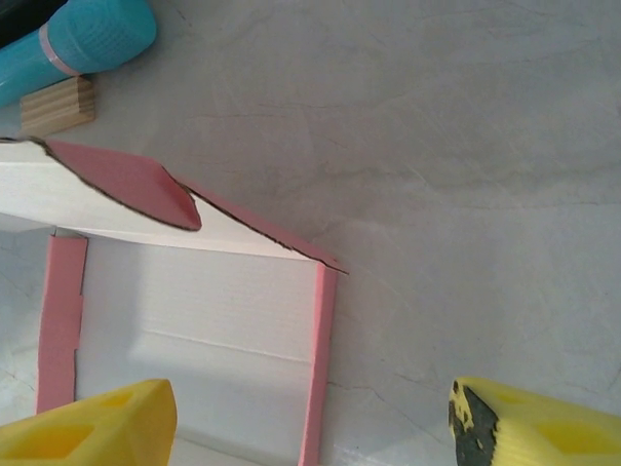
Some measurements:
In 3D, how far are the fingertips from the small wooden block? A rough figure will do.
Answer:
305 millimetres
Ignoring left-right and up-down, how far ahead of the fingers along the tool axis is the pink strip at [66, 262]? A rough figure will do.
Answer:
195 millimetres
The paper box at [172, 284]: how far in front of the fingers, along the direction the hand points? A rough figure will do.
Answer:
166 millimetres
Give me the side offset to the paper box, measured from the fingertips. A rough figure will do.
Answer:
Left 92 millimetres
How much do the fingers need to go left or right to get in line with the pink strip at [66, 262]? A rough figure will do.
Answer:
Left 181 millimetres
